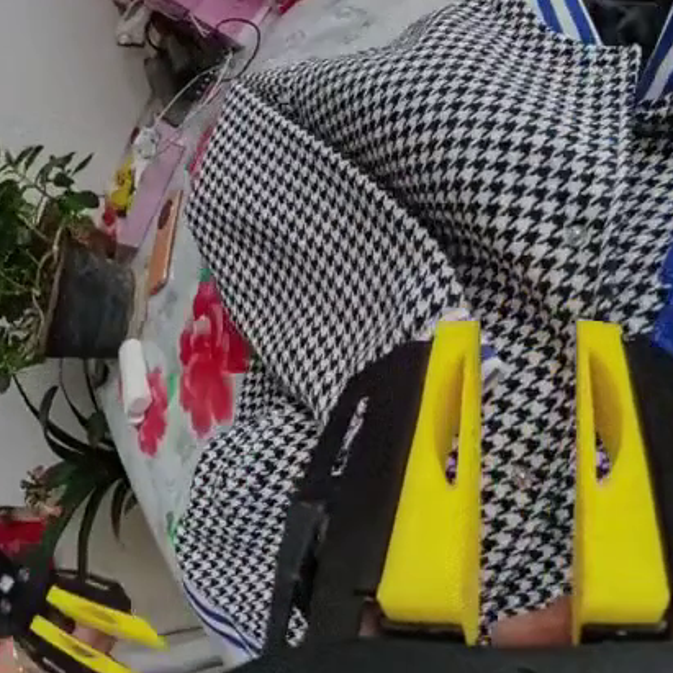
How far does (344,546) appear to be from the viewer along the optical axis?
2.83 inches

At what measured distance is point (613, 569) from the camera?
0.175 feet

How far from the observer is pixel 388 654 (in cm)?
5.0

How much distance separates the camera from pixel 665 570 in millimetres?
50
